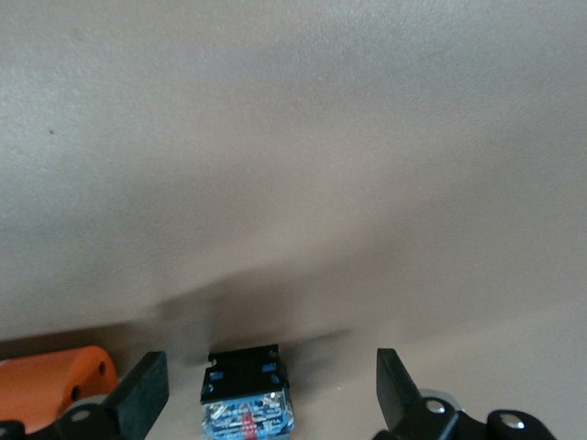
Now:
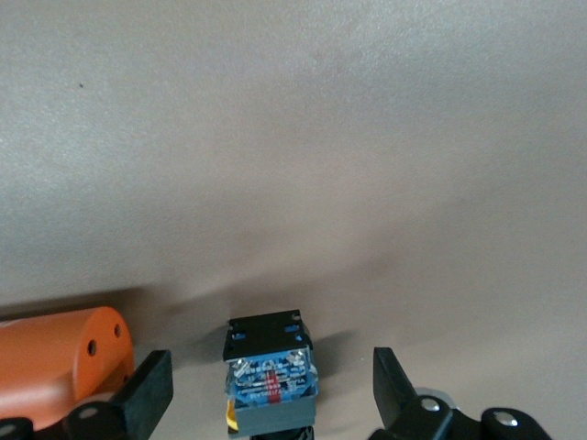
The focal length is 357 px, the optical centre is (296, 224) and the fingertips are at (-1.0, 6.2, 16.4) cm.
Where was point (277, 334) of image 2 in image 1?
[254, 374]
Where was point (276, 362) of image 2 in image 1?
[252, 405]
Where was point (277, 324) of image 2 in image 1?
[255, 362]
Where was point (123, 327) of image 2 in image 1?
[108, 363]
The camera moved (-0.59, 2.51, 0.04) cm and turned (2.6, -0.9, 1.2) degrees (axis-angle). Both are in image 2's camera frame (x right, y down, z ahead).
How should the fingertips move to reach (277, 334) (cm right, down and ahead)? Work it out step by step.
Same point in image 1: (254, 374)
Lens distortion: small
Corrected for the turn = (254, 374) rotated by (-2.6, 0.9, -1.2) degrees = (262, 394)
Shift in y = 394 - 334 = 60 px
Pixels from centre = 394 - 224 = 170 px
Depth = (focal length * move down - pixels from centre * move ahead) / shift = (357 * 2.51 - 170 * 0.04) / 60 = (896.07 - 6.8) / 60 = 889.27 / 60 = 14.8 cm
Right of the camera = (x - centre x) * depth / focal length = (277 - 296) * 14.8 / 357 = -0.8 cm
Down from the camera = (y - centre y) * depth / focal length = (334 - 224) * 14.8 / 357 = 4.6 cm
Offset = (right, down, depth) - fingertips = (-0.8, 4.6, 14.8) - (-1.0, 6.2, 16.4) = (0.2, -1.6, -1.6) cm
If I closed now, would that point be between the fingertips? maybe
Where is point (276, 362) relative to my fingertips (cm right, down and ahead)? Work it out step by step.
Same point in image 1: (252, 405)
Lens distortion: small
Corrected for the turn = (252, 405) rotated by (-2.6, 0.9, -1.2) degrees = (261, 426)
Shift in y = 426 - 362 = 64 px
Pixels from centre = 426 - 224 = 202 px
Depth = (focal length * move down - pixels from centre * move ahead) / shift = (357 * 2.51 - 202 * 0.04) / 64 = (896.07 - 8.08) / 64 = 887.99 / 64 = 13.9 cm
Right of the camera = (x - centre x) * depth / focal length = (276 - 296) * 13.9 / 357 = -0.8 cm
Down from the camera = (y - centre y) * depth / focal length = (362 - 224) * 13.9 / 357 = 5.4 cm
Offset = (right, down, depth) - fingertips = (-0.8, 5.4, 13.9) - (-1.0, 6.2, 16.4) = (0.2, -0.8, -2.5) cm
If I closed now, would that point be between the fingertips? yes
